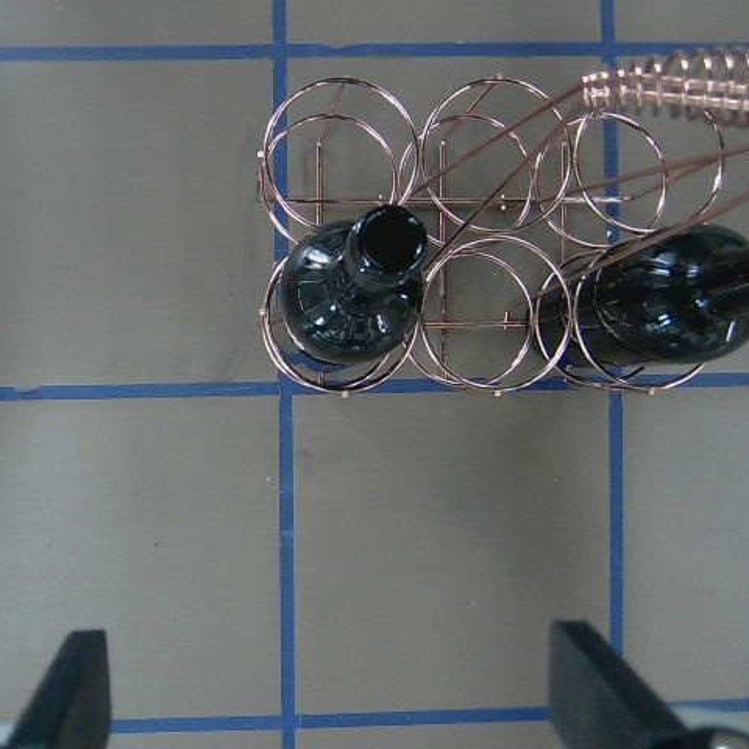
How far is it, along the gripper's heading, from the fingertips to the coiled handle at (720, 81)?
0.043 metres.
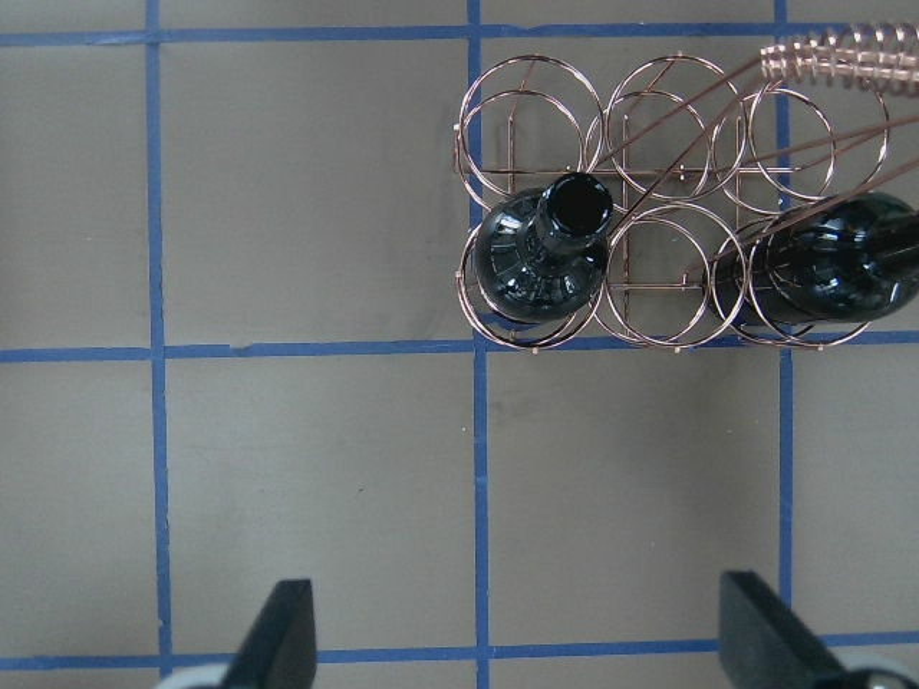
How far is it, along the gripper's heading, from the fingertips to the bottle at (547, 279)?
0.181 metres.
